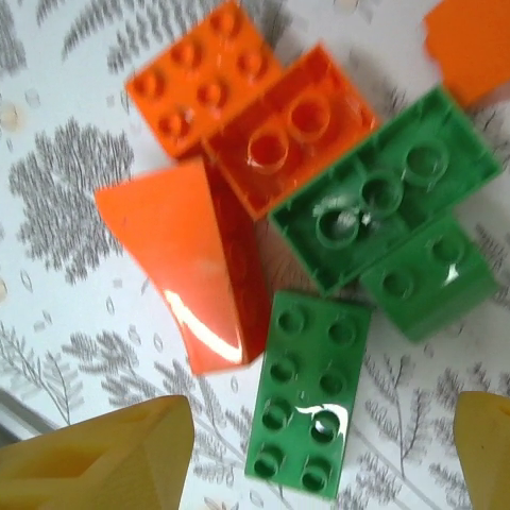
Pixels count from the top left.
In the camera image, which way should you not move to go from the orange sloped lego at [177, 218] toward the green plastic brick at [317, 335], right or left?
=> left
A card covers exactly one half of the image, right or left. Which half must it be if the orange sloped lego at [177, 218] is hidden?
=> left
